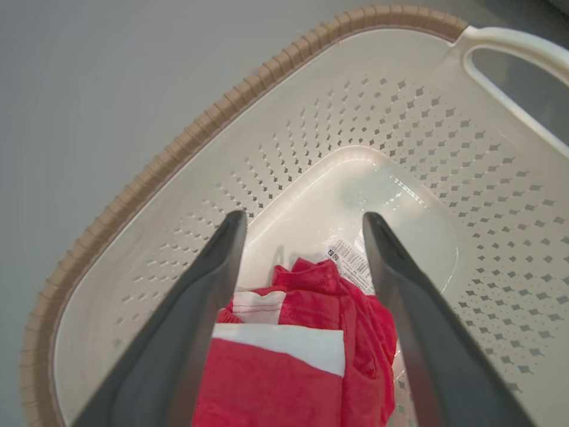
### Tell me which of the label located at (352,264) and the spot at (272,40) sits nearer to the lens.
That would be the label located at (352,264).

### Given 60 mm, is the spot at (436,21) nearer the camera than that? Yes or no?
No.

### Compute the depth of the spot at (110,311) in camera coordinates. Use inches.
Around 6.4 in.

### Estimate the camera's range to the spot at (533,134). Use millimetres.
Close to 157 mm.

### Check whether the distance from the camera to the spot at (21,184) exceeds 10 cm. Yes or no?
Yes.

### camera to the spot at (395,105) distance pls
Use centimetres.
I'd estimate 20.6 cm.

